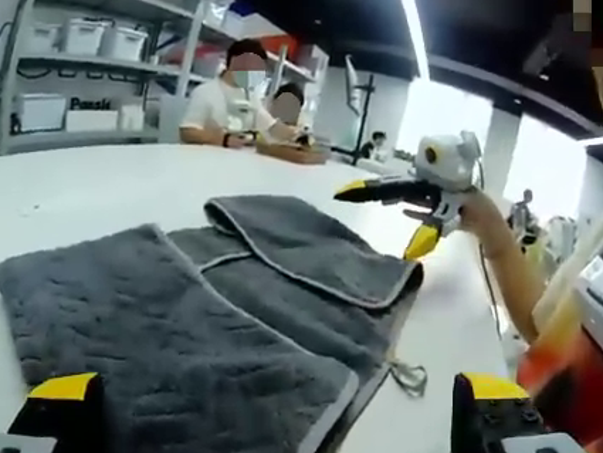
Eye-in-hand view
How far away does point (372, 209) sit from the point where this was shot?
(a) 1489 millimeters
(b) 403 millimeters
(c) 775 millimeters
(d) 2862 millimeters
c

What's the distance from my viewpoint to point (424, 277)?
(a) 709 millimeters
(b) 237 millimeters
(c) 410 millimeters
c

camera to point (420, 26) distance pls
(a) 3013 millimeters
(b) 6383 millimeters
a

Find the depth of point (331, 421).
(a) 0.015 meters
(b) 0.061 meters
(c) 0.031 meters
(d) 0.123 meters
d

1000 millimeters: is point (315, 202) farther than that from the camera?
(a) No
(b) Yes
a

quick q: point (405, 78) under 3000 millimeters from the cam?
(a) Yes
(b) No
b

